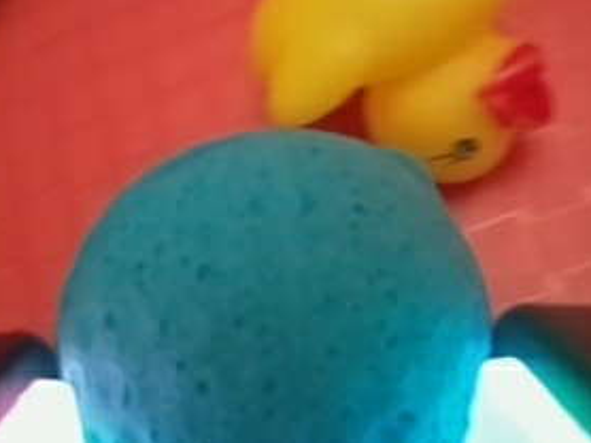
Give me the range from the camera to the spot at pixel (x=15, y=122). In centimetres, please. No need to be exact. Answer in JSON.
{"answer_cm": 12}

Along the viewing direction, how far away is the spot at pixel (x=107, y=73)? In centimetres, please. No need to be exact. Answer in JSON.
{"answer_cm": 11}

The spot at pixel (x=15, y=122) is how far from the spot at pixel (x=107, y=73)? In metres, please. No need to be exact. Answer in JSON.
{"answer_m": 0.02}

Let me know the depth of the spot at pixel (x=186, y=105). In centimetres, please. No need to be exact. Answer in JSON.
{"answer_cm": 11}

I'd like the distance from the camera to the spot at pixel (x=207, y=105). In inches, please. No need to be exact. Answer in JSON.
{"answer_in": 4}

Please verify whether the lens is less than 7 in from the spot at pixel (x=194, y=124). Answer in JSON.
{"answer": true}

